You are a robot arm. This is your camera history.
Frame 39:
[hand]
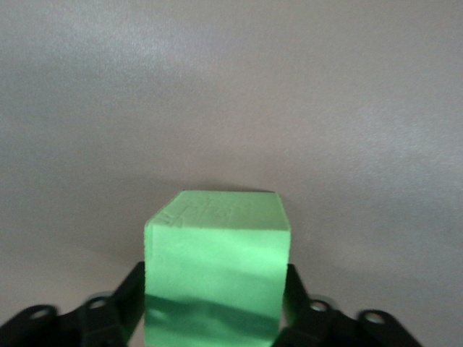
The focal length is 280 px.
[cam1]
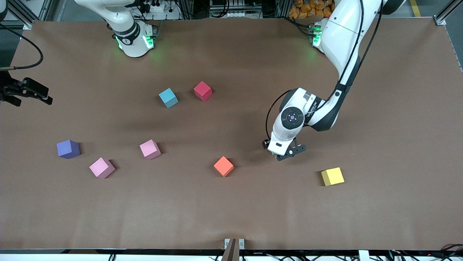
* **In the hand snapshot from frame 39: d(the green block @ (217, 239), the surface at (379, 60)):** 12.9 cm
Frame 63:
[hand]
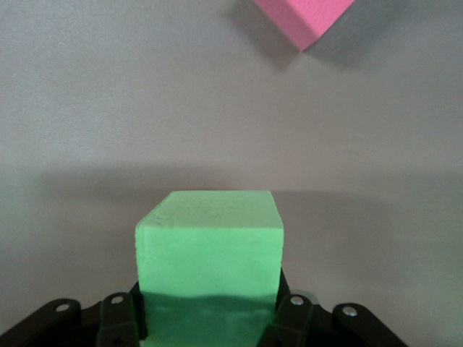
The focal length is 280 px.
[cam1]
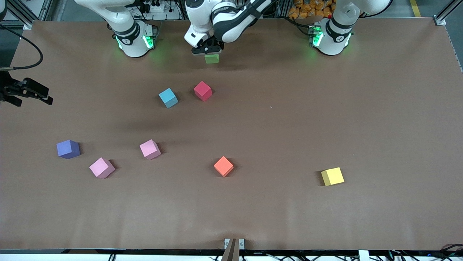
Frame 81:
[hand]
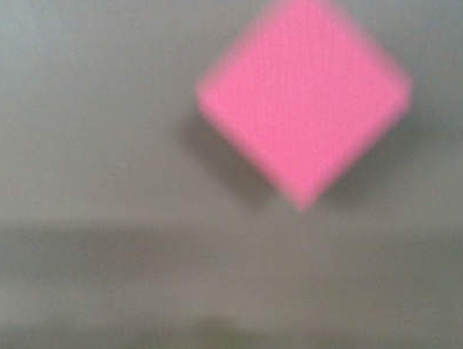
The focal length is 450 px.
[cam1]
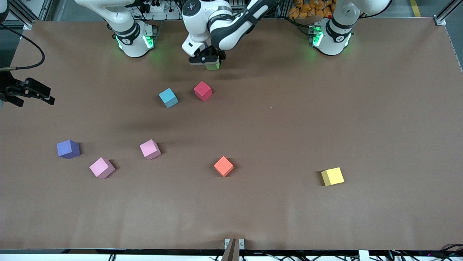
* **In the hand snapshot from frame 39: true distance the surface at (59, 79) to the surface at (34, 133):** 3.7 cm
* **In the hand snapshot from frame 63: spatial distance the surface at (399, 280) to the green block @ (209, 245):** 23.1 cm
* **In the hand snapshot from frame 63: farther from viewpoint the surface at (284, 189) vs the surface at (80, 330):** the surface at (284, 189)
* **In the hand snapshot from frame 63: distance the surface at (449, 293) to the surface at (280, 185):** 18.6 cm
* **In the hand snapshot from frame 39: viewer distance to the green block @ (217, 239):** 10.2 cm
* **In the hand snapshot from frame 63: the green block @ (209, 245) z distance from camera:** 10.3 cm
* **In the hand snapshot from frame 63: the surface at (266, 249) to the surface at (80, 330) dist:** 7.5 cm
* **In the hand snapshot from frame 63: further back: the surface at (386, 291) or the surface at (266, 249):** the surface at (386, 291)
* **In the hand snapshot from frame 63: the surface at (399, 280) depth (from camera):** 25.4 cm
